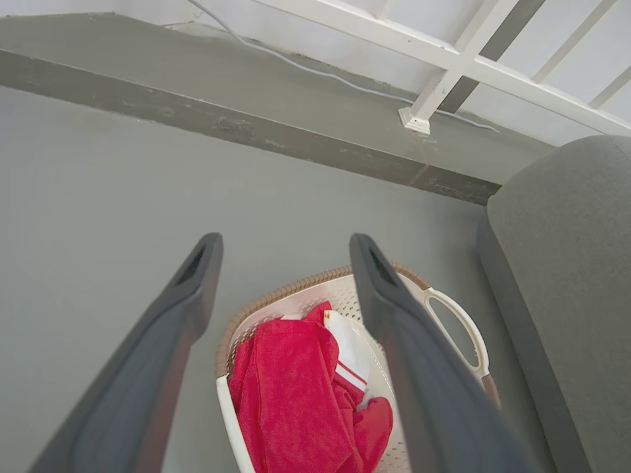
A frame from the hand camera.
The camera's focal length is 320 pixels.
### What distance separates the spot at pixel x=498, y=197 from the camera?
24 inches.

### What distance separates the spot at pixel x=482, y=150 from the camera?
34 inches.

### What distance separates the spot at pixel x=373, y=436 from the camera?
15 inches.

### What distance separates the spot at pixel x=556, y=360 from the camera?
18 inches.

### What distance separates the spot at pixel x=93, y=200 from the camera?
18 inches.

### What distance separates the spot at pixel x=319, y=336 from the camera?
15 inches.

